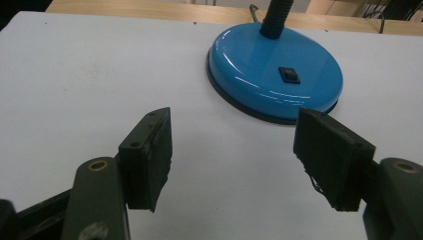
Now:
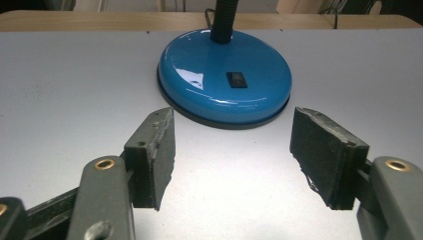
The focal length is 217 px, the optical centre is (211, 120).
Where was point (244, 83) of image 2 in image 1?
[297, 79]
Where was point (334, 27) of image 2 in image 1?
[380, 32]
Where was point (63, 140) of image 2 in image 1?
[119, 117]
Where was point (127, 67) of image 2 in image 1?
[176, 54]
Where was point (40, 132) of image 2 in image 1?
[98, 108]
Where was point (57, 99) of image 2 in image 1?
[112, 79]
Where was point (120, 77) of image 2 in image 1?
[170, 63]
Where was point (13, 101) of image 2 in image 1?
[74, 77]
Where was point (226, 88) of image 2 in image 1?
[279, 82]
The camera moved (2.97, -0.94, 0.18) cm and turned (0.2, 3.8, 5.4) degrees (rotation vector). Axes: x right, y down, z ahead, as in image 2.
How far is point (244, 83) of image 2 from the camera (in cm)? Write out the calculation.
Same point in image 1: (297, 79)
Lens distortion: small
Corrected for the turn = (297, 79) rotated by (-0.2, -3.8, -5.4) degrees = (277, 74)
Disparity in x = 277 - 244 = 33 px
Pixels from centre = 277 - 211 = 66 px
Depth = (focal length * move right - pixels from centre * move ahead) / disparity = (217 * 2.97 - 66 * 0.18) / 33 = (644.49 - 11.88) / 33 = 632.61 / 33 = 19.2 cm
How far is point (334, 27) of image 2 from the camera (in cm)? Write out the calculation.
Same point in image 1: (380, 32)
Lens distortion: small
Corrected for the turn = (380, 32) rotated by (-0.2, -3.8, -5.4) degrees = (349, 23)
Disparity in x = 349 - 334 = 15 px
Pixels from centre = 349 - 211 = 138 px
Depth = (focal length * move right - pixels from centre * move ahead) / disparity = (217 * 2.97 - 138 * 0.18) / 15 = (644.49 - 24.84) / 15 = 619.65 / 15 = 41.3 cm
